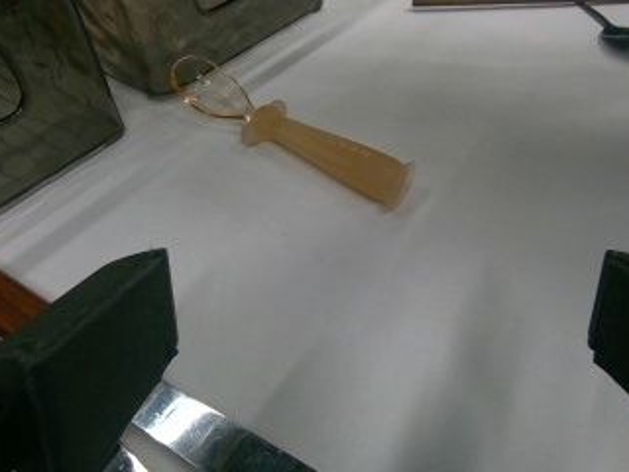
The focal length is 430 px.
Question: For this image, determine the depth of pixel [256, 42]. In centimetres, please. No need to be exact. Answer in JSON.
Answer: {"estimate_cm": 25}

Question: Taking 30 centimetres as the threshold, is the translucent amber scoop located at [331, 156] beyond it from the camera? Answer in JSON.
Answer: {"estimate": false}

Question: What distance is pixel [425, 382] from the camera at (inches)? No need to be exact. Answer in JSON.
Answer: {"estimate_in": 5}

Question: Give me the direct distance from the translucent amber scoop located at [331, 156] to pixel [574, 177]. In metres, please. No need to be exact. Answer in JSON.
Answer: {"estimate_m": 0.11}

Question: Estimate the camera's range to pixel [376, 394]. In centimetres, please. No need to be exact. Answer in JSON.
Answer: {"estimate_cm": 13}

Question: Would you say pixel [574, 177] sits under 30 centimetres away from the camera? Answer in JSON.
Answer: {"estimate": true}

